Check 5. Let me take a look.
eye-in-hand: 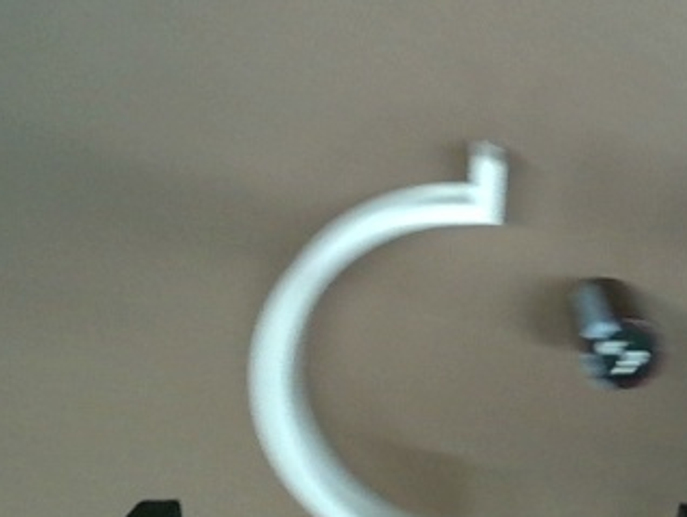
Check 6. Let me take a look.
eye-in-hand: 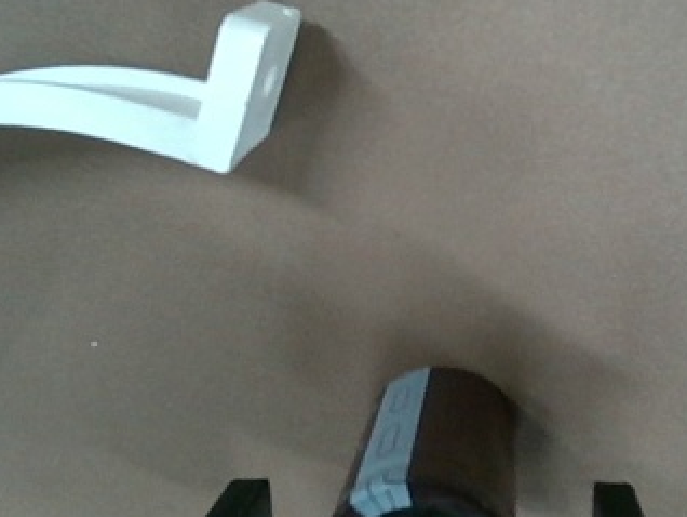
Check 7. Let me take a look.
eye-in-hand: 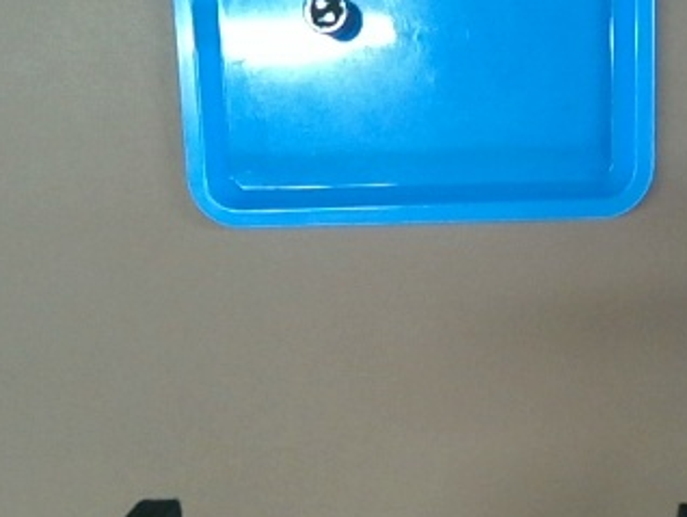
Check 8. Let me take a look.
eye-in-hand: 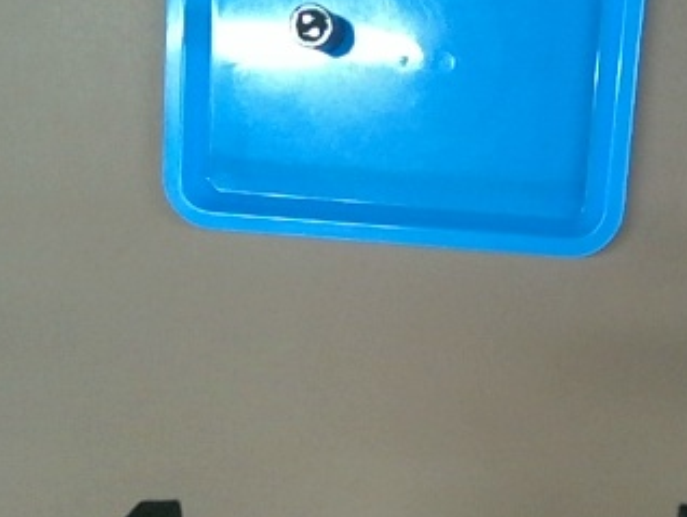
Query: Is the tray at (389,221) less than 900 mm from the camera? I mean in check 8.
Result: Yes.
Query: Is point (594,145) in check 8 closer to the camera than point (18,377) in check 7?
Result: Yes.
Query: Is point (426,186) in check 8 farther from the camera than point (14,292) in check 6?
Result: Yes.
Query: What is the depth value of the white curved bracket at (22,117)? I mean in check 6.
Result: 136 mm.
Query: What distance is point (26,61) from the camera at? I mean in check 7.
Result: 647 mm.
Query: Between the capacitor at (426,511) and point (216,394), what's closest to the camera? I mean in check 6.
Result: The capacitor at (426,511).
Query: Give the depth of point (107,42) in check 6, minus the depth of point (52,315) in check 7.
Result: -525 mm.
